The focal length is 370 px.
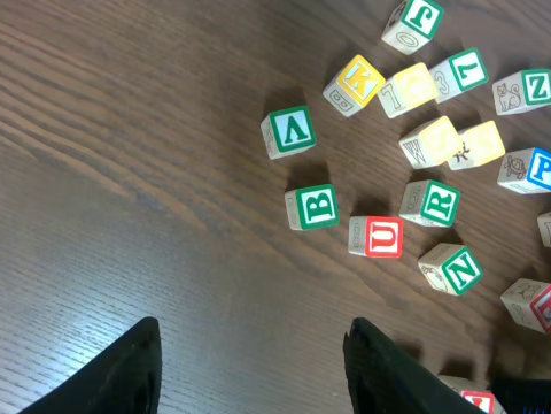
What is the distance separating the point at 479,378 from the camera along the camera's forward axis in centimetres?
33.6

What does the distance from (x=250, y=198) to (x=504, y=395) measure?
0.260 metres

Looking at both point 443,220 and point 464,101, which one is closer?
point 443,220

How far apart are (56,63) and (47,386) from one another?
234 mm

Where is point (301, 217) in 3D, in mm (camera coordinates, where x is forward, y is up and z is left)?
(271, -8, -18)

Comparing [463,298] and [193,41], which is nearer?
[193,41]

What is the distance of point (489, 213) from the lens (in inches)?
13.54

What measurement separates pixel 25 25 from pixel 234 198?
0.198m

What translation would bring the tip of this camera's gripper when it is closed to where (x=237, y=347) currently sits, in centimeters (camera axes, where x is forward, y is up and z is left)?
(19.2, -7.5, 2.3)

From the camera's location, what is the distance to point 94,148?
0.876ft

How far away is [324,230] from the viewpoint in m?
0.307

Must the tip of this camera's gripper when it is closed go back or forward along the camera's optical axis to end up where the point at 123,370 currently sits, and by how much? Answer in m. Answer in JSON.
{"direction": "back", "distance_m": 0.027}

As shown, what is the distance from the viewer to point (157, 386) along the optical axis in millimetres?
92

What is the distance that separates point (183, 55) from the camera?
284 millimetres

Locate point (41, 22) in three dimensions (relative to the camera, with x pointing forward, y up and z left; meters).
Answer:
(0.261, 0.135, 0.172)

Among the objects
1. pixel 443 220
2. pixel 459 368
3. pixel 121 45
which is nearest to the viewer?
pixel 121 45

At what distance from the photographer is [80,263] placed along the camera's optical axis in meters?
0.262

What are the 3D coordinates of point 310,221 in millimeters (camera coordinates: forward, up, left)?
(273, -10, -25)

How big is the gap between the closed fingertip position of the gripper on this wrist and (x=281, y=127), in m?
0.198

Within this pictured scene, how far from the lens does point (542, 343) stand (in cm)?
35.3

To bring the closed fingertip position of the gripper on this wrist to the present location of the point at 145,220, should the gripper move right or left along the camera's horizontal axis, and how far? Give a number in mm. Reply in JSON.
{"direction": "left", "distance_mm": 90}

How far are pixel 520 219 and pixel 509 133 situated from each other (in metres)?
0.078

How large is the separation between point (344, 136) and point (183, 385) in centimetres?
23.4

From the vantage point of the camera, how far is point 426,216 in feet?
0.967

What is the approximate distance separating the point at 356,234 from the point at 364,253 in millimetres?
21

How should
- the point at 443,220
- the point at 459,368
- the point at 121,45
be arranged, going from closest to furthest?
the point at 121,45, the point at 443,220, the point at 459,368

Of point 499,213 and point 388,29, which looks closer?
point 388,29
